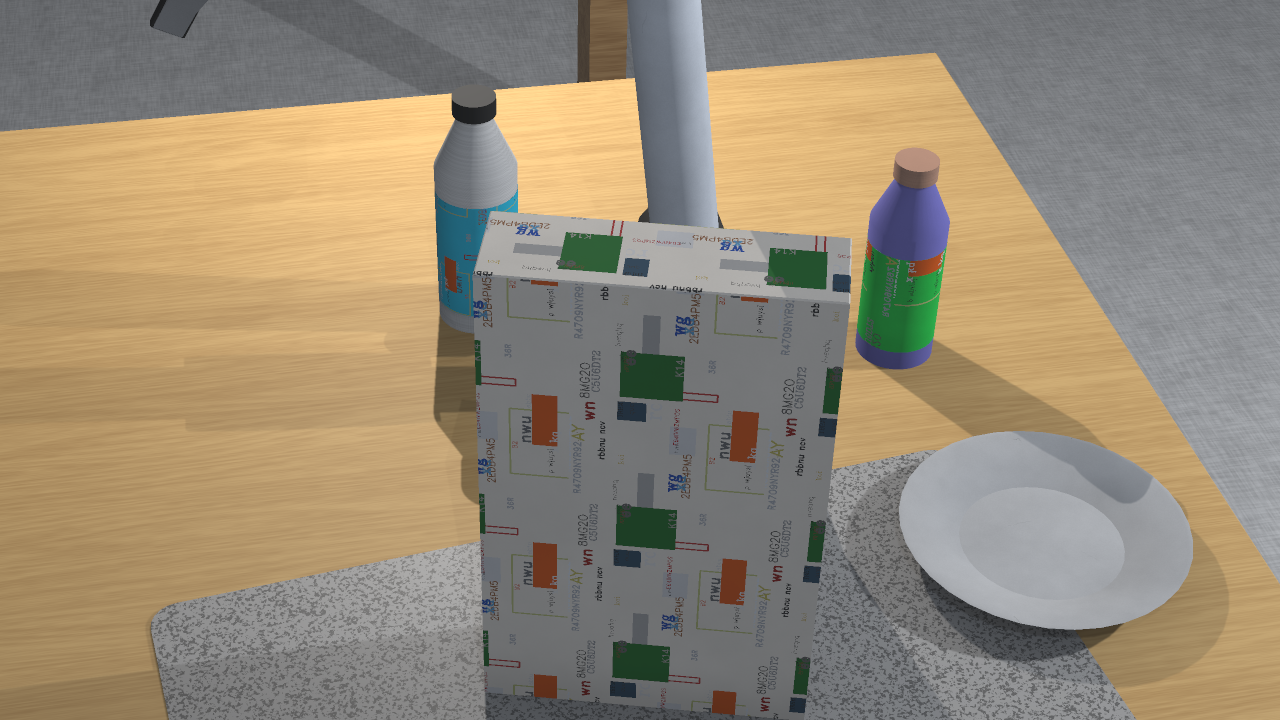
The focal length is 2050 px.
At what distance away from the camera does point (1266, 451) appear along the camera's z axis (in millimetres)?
2437

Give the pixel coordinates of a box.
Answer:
(655, 458)

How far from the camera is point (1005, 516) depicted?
4.306ft

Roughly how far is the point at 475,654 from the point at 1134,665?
39.1 centimetres

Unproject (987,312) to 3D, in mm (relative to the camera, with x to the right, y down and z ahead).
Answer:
(253, -35, 1495)

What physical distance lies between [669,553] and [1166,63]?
2280 mm

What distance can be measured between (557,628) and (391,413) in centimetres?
29.0

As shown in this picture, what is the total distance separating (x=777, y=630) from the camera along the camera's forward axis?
1132 mm

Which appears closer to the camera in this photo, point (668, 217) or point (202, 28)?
point (668, 217)

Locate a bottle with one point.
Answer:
(469, 196)

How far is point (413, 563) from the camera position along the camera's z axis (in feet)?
4.166

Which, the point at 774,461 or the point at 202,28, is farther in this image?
the point at 202,28

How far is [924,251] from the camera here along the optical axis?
4.521 ft

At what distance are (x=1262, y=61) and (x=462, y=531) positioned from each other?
2.243 m

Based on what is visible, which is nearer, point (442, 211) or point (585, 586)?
point (585, 586)

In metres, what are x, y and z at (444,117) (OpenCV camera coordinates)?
(-0.161, -0.200, 1.688)

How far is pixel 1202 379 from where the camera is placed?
2544mm

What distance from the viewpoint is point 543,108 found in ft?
5.588

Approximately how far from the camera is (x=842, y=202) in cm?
160.4
